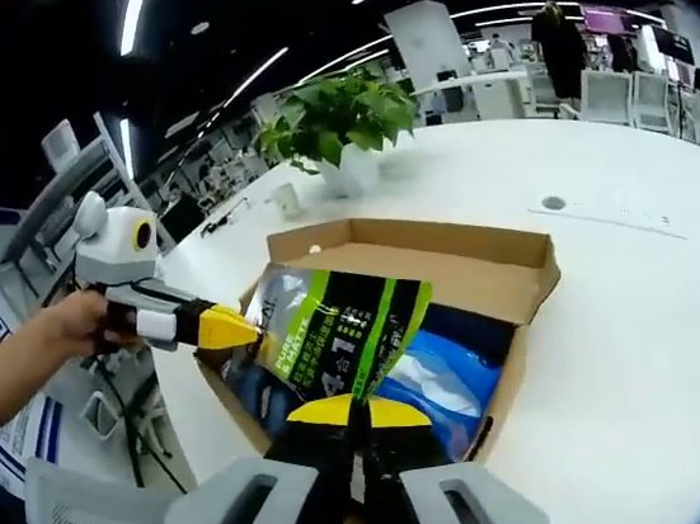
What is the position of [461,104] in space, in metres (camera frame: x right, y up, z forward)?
(1.825, 2.626, 3.623)

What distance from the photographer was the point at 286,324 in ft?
0.57

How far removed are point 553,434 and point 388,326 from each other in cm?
17.5

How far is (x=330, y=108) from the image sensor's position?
48.6 cm

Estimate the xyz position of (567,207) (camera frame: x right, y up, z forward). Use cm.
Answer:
(33.0, 8.6, 30.6)

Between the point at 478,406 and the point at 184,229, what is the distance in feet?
9.32

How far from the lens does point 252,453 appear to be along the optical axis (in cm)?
22.6

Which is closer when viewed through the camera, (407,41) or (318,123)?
(318,123)

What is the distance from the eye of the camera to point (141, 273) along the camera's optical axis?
0.19 metres

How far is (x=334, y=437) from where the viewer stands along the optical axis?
0.07 metres

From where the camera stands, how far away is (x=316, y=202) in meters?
0.73

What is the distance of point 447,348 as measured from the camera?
6.71 inches

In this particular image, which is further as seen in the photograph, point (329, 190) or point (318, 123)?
point (329, 190)

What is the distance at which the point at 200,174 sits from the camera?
535.5 cm

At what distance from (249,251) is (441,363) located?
23.83 inches

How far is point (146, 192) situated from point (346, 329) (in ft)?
21.73

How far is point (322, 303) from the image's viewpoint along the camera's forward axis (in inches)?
6.19

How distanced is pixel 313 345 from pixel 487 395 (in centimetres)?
11.4

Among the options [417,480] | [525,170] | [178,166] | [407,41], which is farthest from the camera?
[178,166]

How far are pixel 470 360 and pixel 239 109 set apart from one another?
22.517 ft

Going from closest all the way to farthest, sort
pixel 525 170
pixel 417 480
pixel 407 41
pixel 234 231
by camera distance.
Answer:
pixel 417 480
pixel 525 170
pixel 234 231
pixel 407 41

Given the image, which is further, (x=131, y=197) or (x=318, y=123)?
(x=131, y=197)

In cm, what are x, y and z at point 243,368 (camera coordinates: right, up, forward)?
(-9.3, -9.2, 20.7)
